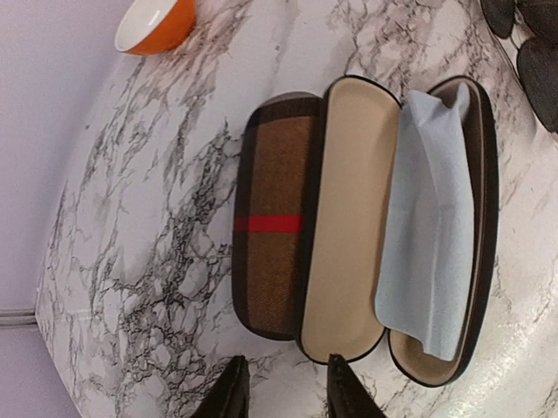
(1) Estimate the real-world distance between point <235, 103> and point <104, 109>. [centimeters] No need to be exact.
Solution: 26 cm.
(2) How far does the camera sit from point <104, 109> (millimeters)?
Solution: 361 mm.
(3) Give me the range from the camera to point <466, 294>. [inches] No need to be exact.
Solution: 4 in.
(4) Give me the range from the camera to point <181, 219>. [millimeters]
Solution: 251 mm.
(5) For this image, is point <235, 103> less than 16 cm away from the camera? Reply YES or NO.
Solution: NO.
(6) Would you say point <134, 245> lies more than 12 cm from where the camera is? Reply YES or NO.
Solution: YES.
